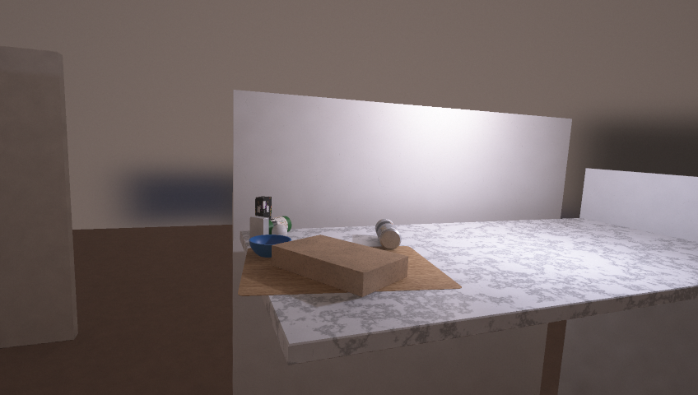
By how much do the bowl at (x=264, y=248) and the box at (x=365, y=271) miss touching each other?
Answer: 0.02 metres
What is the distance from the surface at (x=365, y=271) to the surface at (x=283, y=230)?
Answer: 0.40 metres
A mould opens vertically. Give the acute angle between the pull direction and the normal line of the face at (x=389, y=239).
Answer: 90 deg
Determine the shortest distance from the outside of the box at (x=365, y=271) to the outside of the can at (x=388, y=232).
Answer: 0.12 metres
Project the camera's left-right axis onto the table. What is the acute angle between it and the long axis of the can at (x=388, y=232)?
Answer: 89 deg
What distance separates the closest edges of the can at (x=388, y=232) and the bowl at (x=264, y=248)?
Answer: 0.22 metres
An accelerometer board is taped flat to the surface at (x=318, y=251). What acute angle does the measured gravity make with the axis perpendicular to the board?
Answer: 0 deg
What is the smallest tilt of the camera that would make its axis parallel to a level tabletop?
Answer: 8 deg
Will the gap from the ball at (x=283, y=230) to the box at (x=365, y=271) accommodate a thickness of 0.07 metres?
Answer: Yes
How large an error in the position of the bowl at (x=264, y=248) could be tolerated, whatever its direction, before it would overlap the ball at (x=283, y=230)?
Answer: 0.07 metres
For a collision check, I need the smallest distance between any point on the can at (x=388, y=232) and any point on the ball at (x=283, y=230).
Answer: 0.23 metres
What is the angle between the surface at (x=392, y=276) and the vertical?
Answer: 0 deg
